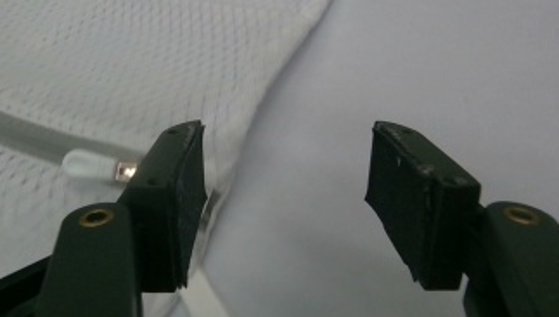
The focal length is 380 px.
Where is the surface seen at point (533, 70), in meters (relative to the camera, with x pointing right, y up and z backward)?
(0.114, 0.040, -0.171)

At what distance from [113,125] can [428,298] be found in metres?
0.15

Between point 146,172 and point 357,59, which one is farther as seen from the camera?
point 357,59

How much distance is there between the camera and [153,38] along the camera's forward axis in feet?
0.69

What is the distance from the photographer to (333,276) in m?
0.13

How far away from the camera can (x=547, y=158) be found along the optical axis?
14.6cm

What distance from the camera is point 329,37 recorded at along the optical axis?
0.20 m

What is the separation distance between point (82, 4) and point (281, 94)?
0.16 metres

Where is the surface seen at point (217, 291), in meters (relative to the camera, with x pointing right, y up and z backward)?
(-0.022, -0.046, -0.131)

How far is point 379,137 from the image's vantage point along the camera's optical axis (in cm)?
9.7

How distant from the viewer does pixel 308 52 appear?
0.19m

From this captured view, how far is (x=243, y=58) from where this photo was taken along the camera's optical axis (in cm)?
19.2

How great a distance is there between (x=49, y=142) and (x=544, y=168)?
208mm

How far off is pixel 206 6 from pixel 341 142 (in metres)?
0.13

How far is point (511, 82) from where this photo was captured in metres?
0.17

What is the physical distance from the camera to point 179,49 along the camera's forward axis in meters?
0.20

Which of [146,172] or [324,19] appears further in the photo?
[324,19]

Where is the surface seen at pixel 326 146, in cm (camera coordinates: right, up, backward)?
(2.0, 0.5, -15.9)

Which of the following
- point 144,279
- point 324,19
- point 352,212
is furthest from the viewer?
point 324,19

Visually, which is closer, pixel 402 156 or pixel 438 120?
pixel 402 156

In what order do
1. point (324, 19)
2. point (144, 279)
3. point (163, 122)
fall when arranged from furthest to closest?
point (324, 19), point (163, 122), point (144, 279)

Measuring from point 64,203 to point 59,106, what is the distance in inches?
2.23
